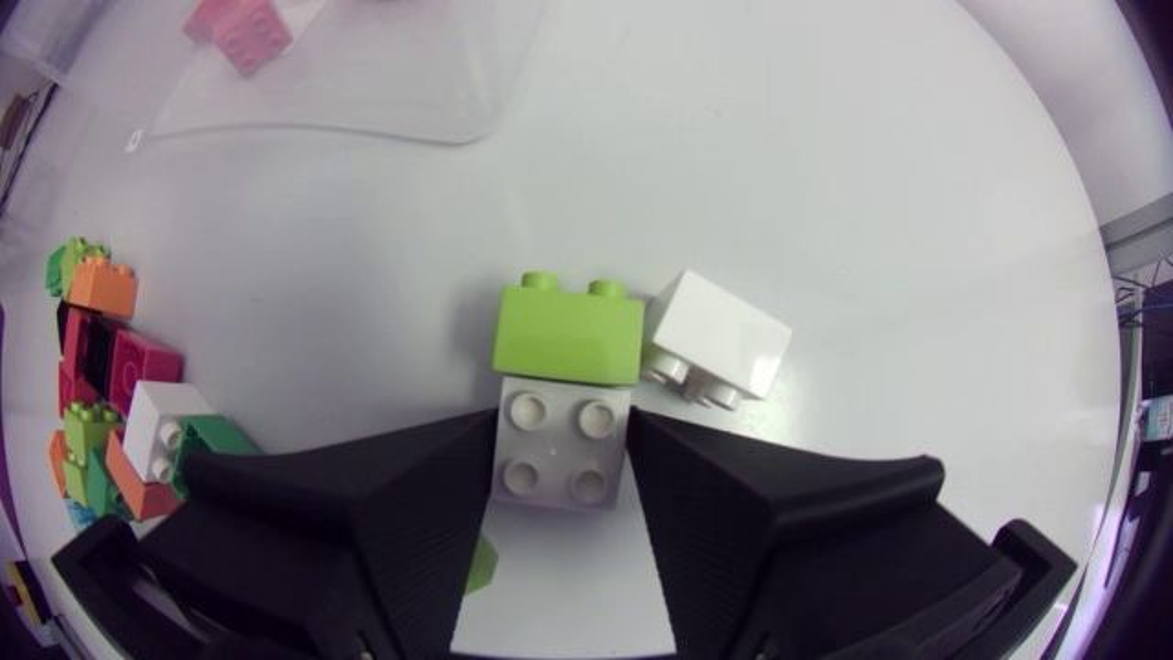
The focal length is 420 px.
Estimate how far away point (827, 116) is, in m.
0.140
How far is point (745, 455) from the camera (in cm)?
7.3
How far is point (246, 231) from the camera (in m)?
0.123
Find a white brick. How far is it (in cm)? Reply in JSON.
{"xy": [719, 340], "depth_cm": 9.0}
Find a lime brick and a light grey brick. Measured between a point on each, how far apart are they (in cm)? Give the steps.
Lime brick: pixel (570, 330), depth ≈ 8.9 cm
Light grey brick: pixel (559, 446), depth ≈ 11.2 cm
Offset in the image plane ≈ 3.4 cm
Depth offset = 11.2 - 8.9 = 2.3 cm
Straight-line distance = √(offset in the image plane² + depth offset²) = √(3.4² + 2.3²) = 4.1 cm
